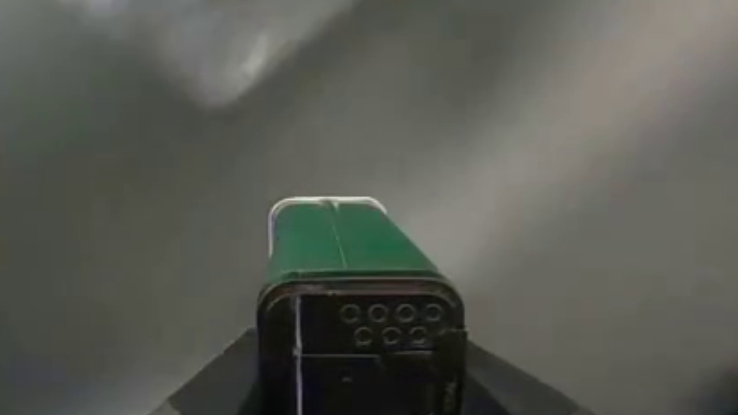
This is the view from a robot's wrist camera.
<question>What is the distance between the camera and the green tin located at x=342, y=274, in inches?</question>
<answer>Approximately 3.4 in.</answer>
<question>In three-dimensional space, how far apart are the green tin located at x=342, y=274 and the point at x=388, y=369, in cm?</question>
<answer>roughly 1.6 cm</answer>
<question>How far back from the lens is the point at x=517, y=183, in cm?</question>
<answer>I'd estimate 31.2 cm.</answer>
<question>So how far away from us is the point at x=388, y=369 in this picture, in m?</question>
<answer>Close to 0.085 m.</answer>
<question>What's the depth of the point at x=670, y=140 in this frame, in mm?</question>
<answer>321 mm.</answer>
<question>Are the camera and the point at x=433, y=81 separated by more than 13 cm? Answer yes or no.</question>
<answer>yes</answer>
